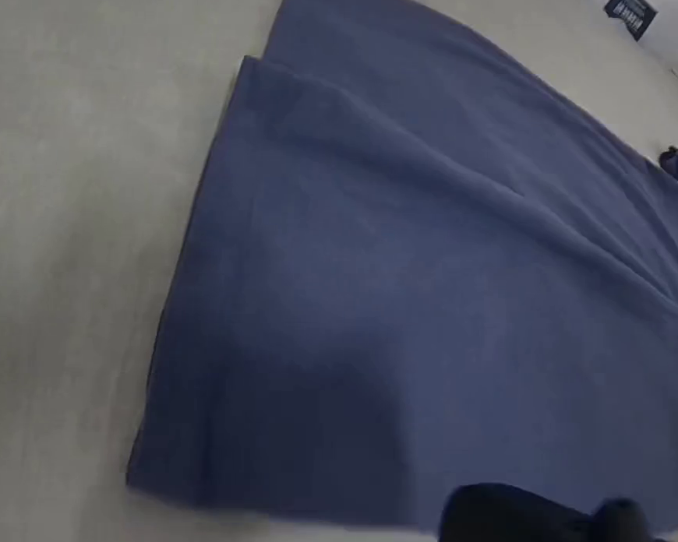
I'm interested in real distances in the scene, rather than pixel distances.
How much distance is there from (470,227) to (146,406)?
0.601 feet

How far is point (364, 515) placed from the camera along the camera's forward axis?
15.0 cm

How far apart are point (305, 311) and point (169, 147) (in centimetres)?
8.2

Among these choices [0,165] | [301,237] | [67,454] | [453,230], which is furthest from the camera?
[453,230]

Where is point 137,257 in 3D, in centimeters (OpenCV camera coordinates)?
(-6.4, -0.5, 13.2)

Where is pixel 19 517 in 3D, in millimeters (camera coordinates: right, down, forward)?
(-81, 69, 85)

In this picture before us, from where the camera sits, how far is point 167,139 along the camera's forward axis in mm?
156

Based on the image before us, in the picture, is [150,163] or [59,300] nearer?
[59,300]

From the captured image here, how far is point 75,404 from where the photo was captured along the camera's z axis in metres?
0.10

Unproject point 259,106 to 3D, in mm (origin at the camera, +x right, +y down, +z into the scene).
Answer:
(-32, -73, 185)

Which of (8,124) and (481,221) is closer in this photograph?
(8,124)

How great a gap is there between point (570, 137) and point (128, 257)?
329 millimetres

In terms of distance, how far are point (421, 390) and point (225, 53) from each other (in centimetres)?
17.6

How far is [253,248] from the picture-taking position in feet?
0.55

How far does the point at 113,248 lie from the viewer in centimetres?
12.9

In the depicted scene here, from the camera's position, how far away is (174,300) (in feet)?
0.44

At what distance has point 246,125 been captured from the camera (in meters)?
0.18

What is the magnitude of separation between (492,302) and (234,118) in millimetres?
152

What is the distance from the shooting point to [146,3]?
0.19 m

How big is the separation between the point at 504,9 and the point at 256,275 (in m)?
0.42

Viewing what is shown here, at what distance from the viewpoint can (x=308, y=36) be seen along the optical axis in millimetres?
225

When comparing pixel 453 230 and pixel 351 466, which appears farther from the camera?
pixel 453 230

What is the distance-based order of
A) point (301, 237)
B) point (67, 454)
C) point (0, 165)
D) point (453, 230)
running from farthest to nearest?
point (453, 230), point (301, 237), point (0, 165), point (67, 454)
